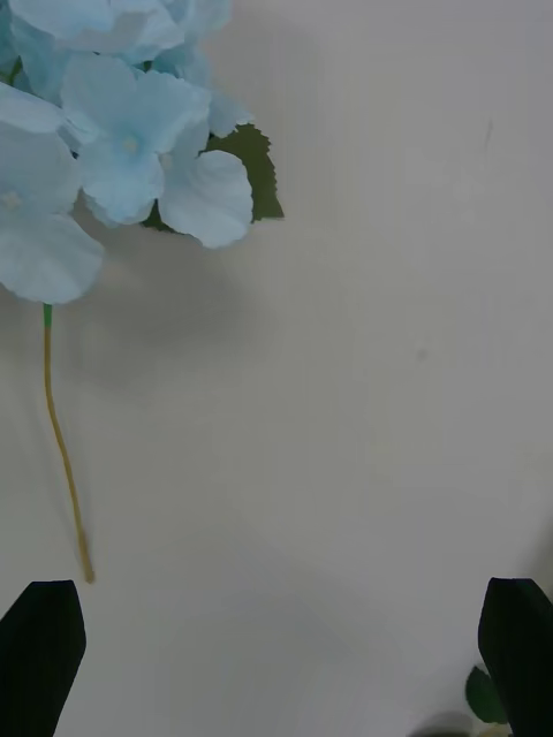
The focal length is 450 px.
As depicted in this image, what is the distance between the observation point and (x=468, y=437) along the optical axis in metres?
0.302

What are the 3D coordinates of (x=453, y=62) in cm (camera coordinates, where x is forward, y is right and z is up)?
(25.7, 10.5, 17.6)

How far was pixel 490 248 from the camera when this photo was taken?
0.281 metres

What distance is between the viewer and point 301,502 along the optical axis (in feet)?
0.939

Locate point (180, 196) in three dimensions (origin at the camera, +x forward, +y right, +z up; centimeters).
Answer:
(16.9, -3.4, 6.5)

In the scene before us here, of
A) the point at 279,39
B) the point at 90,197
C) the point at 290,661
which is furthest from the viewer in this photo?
the point at 290,661

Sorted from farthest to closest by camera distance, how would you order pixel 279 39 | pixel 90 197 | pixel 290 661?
pixel 290 661, pixel 279 39, pixel 90 197

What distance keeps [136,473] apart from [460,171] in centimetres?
26.2

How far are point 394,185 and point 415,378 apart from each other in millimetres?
117

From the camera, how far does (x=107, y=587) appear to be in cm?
27.1

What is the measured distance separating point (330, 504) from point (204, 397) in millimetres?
108

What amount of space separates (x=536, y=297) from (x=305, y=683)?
0.306m

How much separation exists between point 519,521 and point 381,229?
0.754 ft

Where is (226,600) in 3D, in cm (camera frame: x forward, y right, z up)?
(28.8, -2.8, -14.8)

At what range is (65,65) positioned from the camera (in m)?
0.142

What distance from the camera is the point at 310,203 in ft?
0.835

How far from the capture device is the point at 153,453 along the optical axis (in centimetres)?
26.2

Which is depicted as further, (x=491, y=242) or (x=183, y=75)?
(x=491, y=242)

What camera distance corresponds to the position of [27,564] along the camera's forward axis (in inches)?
10.21

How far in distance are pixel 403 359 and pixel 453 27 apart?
191 mm

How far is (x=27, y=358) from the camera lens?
240 mm

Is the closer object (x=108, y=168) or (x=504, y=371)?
(x=108, y=168)

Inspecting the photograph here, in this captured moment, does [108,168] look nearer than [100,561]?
Yes
